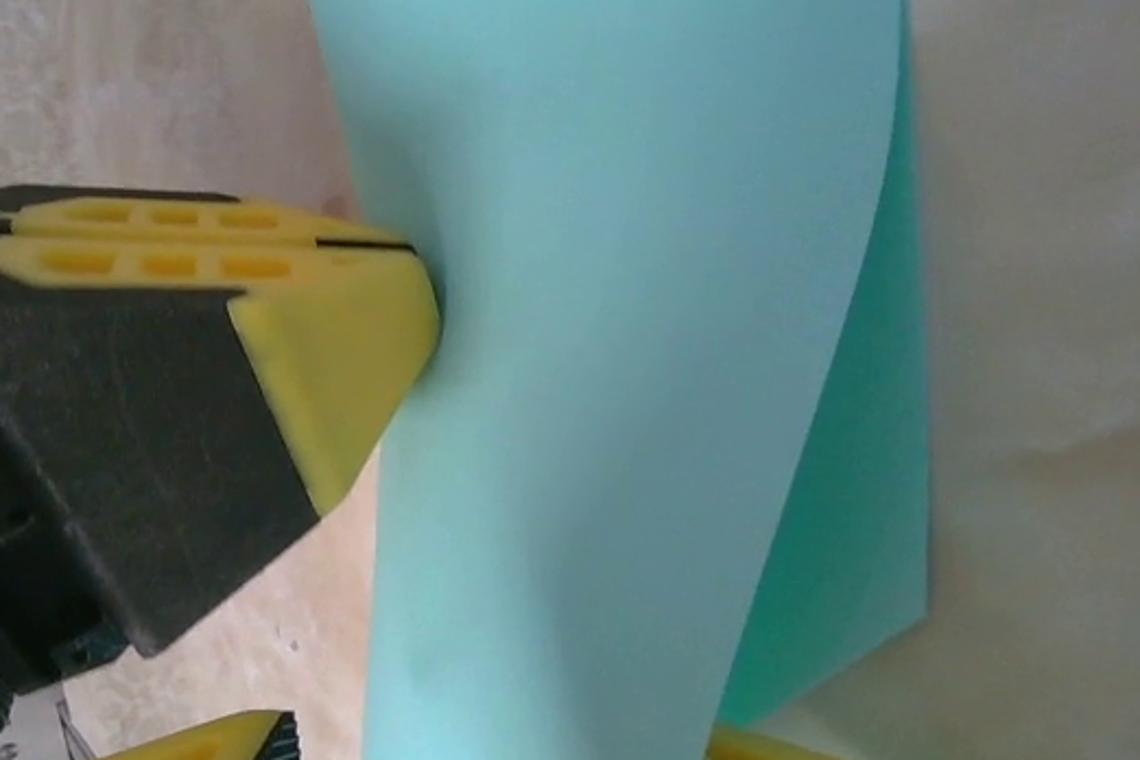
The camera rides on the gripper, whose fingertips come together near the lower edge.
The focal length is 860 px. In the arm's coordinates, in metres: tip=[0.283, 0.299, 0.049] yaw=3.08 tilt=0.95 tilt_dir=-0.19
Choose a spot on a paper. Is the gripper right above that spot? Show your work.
Paper: pixel (619, 101)
Going straight down, the gripper lands at: (673, 644)
Error right in the picture ≈ -0.018 m
Error up in the picture ≈ 0.067 m
Picture right, in the arm's axes = (cos(yaw), sin(yaw)) = (cos(3.08), sin(3.08)) = (-0.998, 0.062)
Picture up, in the arm's axes = (-sin(yaw), cos(yaw)) = (-0.062, -0.998)
Move = error right · picture right + error up · picture up = -0.018 · (-0.998, 0.062) + 0.067 · (-0.062, -0.998) = (0.014, -0.068) m
Goal = tip + move = (0.283, 0.299) + (0.014, -0.068) = (0.297, 0.231) m
Length of the move = √(0.014² + (-0.068)²) = 0.069 m
Lined up (within 0.02 m)? 0.069 ≥ 0.02, so no
